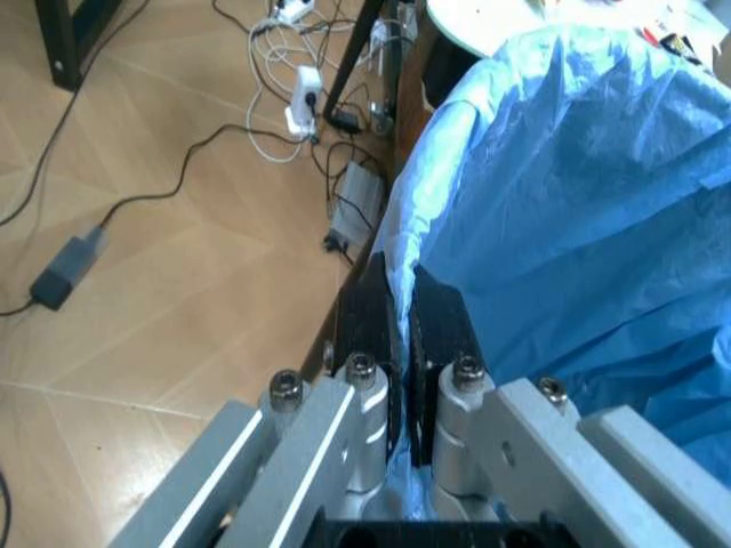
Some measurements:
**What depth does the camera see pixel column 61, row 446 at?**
Estimated at 70.0 cm.

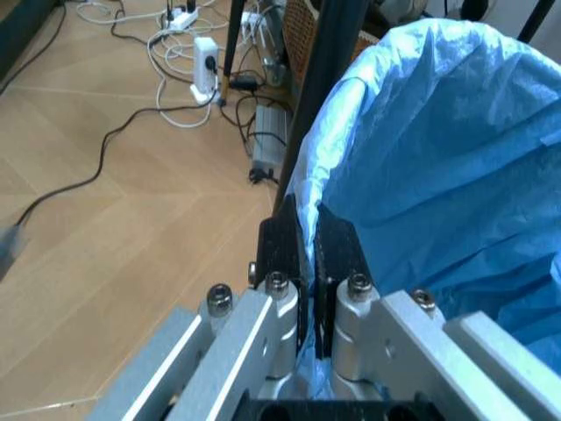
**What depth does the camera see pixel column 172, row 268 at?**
Estimated at 66.7 cm.

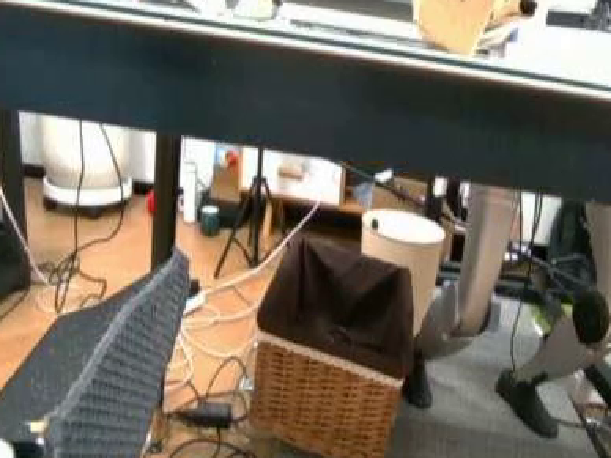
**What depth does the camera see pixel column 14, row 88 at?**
Estimated at 28.8 cm.

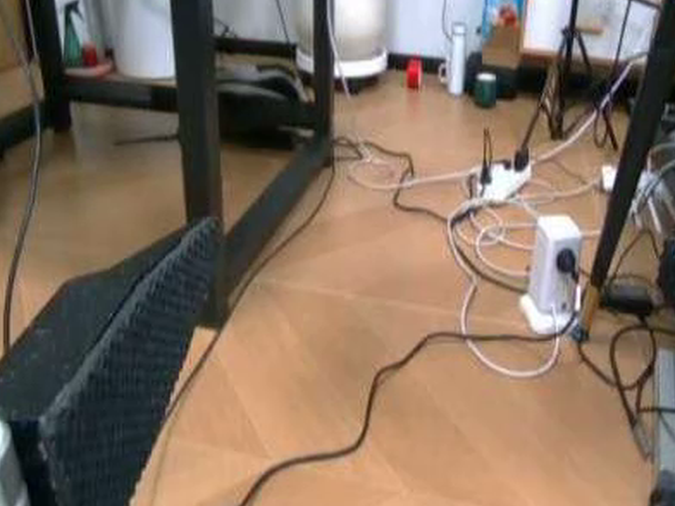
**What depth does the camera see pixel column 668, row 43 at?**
Estimated at 78.7 cm.

